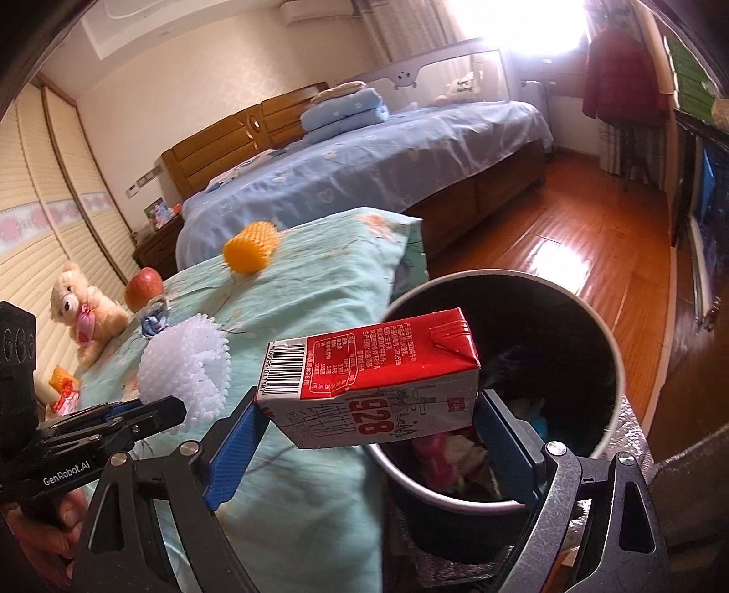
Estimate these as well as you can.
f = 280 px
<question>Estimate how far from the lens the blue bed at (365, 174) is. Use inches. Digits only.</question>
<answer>26.1</answer>
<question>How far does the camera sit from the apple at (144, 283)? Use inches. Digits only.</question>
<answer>15.1</answer>
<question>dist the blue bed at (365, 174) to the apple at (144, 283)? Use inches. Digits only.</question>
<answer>22.5</answer>
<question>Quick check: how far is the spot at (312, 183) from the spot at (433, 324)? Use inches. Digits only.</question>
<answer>24.3</answer>
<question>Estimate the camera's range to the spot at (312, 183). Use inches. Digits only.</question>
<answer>24.1</answer>
